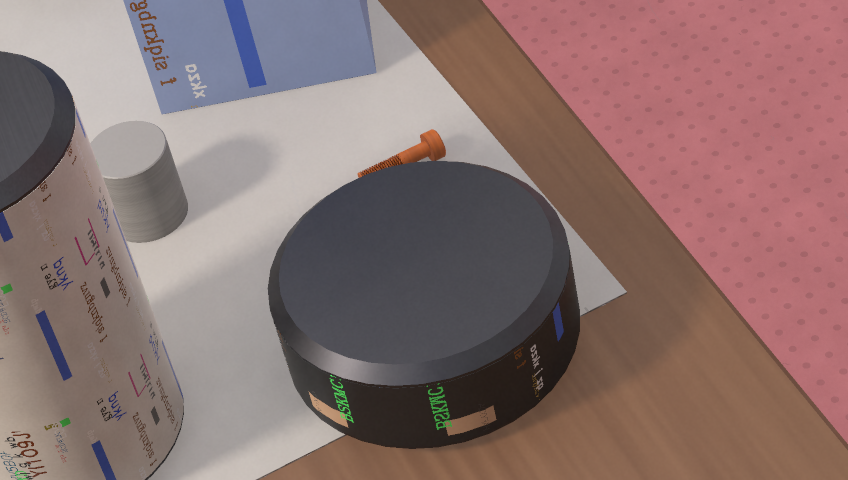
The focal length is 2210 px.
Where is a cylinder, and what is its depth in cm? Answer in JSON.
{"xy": [141, 180], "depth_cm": 66.7}
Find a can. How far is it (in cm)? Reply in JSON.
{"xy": [426, 304], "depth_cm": 60.0}
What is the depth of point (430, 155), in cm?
68.8
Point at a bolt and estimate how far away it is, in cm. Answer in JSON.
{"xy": [414, 153], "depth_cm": 68.4}
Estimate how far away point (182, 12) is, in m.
0.70
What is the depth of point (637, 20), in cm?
190.1
